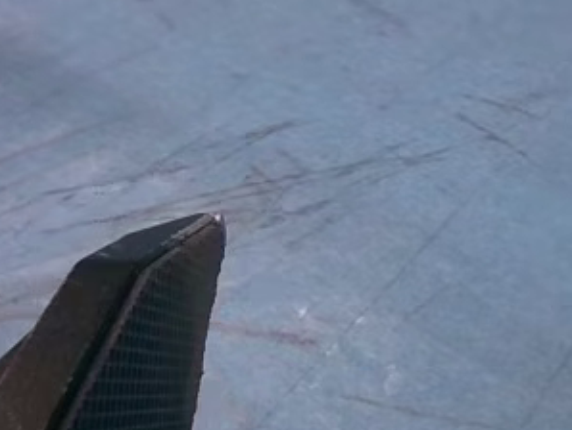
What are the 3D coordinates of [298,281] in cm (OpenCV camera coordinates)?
(0.3, 1.4, 16.0)

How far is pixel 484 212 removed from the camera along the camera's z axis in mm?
169

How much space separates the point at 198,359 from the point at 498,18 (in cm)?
16.7

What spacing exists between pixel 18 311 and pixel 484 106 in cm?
12.0

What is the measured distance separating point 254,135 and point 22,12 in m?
0.098

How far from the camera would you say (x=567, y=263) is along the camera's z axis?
6.18 inches

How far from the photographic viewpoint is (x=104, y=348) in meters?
0.074

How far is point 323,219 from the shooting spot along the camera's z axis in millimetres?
172

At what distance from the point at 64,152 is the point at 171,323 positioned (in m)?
0.118

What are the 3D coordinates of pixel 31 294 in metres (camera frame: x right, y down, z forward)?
(-0.051, 0.016, 0.164)

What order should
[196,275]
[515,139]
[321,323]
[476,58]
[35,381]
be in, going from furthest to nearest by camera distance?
[476,58]
[515,139]
[321,323]
[196,275]
[35,381]

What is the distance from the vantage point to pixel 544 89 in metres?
0.199

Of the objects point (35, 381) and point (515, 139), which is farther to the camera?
point (515, 139)

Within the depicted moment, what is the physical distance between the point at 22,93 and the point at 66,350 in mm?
156

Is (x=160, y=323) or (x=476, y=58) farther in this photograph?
(x=476, y=58)

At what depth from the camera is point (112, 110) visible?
0.205 metres

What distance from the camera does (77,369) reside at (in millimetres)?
71

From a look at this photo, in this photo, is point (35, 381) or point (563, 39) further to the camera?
point (563, 39)

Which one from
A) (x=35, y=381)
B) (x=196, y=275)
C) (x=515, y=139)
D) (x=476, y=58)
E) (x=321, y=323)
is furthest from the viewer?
(x=476, y=58)

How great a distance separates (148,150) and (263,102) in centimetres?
3.3

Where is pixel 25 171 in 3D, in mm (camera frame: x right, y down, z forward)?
(-61, -11, 191)

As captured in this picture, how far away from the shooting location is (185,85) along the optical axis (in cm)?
21.1

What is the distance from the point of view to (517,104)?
196 millimetres
